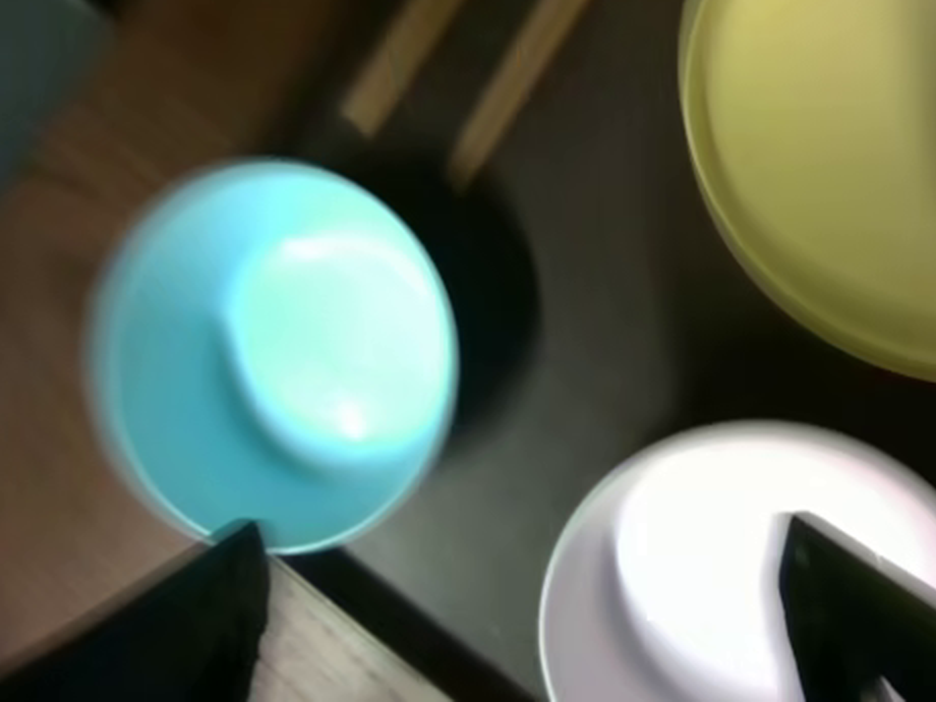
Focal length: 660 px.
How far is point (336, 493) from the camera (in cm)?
22.4
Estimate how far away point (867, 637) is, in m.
0.065
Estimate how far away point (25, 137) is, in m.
0.272
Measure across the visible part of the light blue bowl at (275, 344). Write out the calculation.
Actual size ≈ 11.5 cm
Opposite edges: (239, 517), (313, 169)
Size in pixels = √((313 − 239)² + (517 − 169)²) = 356 px
